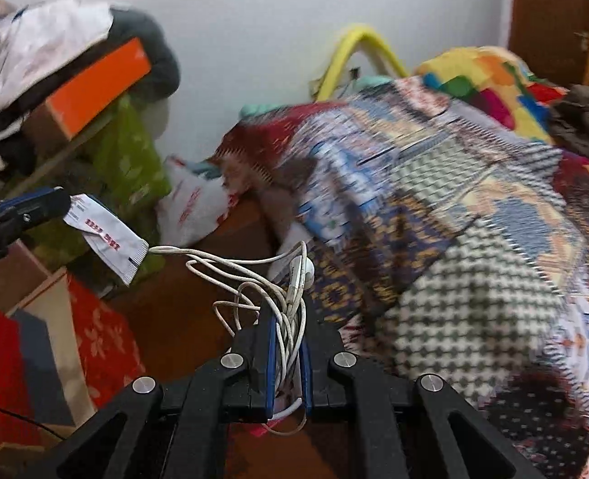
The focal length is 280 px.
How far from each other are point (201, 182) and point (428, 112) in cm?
73.5

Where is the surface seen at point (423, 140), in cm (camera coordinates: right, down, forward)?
(23.4, -17.7, 44.9)

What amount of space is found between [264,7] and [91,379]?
4.233 feet

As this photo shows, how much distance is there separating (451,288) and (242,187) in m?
0.516

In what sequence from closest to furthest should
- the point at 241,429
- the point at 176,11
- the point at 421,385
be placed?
1. the point at 421,385
2. the point at 241,429
3. the point at 176,11

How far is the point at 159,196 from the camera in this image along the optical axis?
645mm

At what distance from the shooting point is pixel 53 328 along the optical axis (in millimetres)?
433

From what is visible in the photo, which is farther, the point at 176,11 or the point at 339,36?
the point at 339,36

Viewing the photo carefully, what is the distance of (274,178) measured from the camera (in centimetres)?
49.5

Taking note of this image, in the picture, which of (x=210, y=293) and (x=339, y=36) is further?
(x=339, y=36)

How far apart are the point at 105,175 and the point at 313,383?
655mm

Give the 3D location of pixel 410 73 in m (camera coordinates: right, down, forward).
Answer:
(0.741, -1.034, 1.433)

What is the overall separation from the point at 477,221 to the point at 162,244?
3.074 ft

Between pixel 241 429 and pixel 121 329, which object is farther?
pixel 121 329

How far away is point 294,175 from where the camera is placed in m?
0.455

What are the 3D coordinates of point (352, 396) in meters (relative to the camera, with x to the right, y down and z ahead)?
(0.016, 0.042, 0.066)

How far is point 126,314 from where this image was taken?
81.1 centimetres

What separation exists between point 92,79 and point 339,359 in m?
0.573

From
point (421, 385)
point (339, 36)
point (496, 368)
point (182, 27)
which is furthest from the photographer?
point (339, 36)

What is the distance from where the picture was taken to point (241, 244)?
0.958 m

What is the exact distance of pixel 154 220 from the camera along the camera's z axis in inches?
35.71

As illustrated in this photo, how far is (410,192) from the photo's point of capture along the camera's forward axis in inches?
15.67

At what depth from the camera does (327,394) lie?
0.069 m
